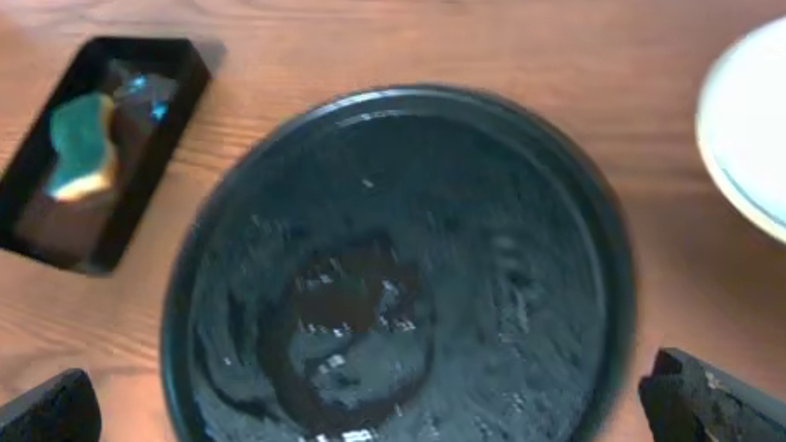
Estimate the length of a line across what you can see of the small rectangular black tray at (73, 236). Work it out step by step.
Actual size ~ 26.3 cm
Edge pixels: (38, 259), (148, 39)
Size in the image = sqrt((148 - 38)**2 + (259 - 39)**2) = 246 px
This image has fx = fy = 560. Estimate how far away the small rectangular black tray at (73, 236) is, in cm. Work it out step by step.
Distance from the camera = focal length * actual size / size in the image = 560 * 26.3 / 246 = 59.9 cm
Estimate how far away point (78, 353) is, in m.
0.509
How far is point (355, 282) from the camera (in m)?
0.438
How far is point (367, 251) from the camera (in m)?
0.447
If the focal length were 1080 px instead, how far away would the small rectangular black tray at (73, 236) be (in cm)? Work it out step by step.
Distance from the camera = focal length * actual size / size in the image = 1080 * 26.3 / 246 = 115.5 cm
